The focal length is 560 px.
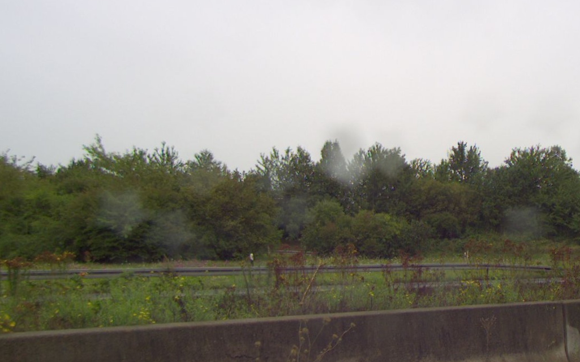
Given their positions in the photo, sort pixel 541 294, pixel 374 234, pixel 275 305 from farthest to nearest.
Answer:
pixel 374 234 > pixel 541 294 > pixel 275 305

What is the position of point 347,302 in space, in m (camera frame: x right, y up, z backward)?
(0.49, -0.99, -4.66)

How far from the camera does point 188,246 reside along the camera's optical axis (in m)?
34.7

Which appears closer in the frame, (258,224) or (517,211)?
(258,224)

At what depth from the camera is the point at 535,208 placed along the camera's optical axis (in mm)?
58816

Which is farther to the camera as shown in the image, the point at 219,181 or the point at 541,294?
the point at 219,181

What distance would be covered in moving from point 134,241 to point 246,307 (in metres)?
29.8

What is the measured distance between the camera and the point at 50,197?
36.8 meters

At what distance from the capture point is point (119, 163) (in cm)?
3754

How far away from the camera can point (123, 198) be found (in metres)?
33.1

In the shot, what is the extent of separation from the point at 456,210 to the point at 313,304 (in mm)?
59515

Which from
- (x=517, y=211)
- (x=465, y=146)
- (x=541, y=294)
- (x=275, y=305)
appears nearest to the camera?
(x=275, y=305)

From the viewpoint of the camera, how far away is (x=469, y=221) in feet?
203

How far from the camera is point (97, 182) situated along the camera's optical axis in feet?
129

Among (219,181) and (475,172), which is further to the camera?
(475,172)

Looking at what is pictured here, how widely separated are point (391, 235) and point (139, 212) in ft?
58.4

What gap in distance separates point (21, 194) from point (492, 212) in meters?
46.7

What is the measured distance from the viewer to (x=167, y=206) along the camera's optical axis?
3503 centimetres

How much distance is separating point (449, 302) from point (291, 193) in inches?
2358

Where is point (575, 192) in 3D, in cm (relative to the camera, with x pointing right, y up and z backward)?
(3111, -109, -5763)

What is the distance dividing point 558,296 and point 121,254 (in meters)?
32.1

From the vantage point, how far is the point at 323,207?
1678 inches

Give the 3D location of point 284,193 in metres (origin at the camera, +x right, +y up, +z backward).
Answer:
(-0.58, -1.49, -69.12)
